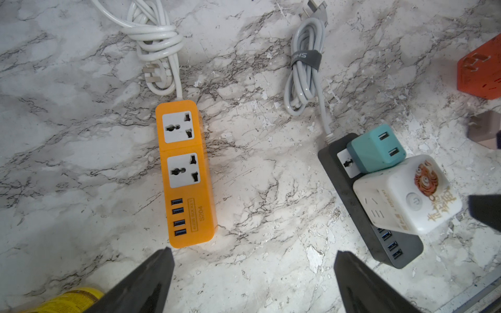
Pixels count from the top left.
[request] Given the teal plug at [376, 150] and the white cube socket at [409, 199], return the one farther from the camera.
[reply] the teal plug
[request] width of the orange socket strip at [190, 208] (centimetres)?
[reply] 5.1 cm
[request] From end to end, how long is the orange socket strip at [190, 208] (centimetres)?
[reply] 15.7 cm
